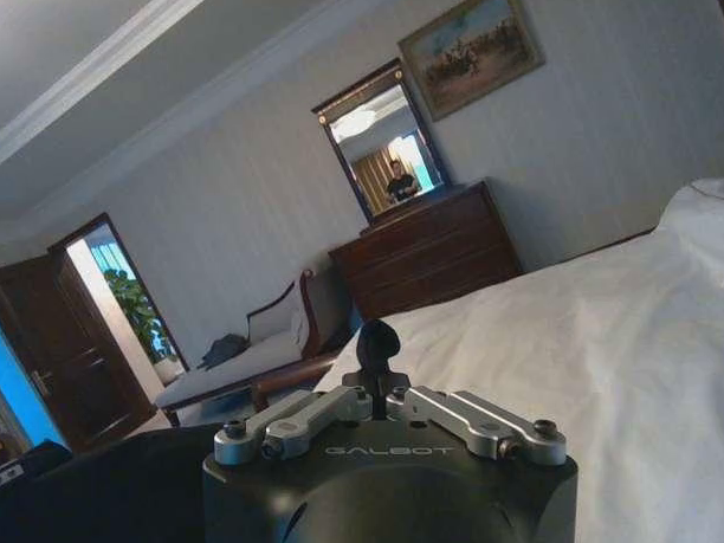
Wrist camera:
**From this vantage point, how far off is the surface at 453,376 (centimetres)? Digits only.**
100.5

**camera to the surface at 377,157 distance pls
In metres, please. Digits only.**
3.481

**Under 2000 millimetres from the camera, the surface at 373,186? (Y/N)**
N

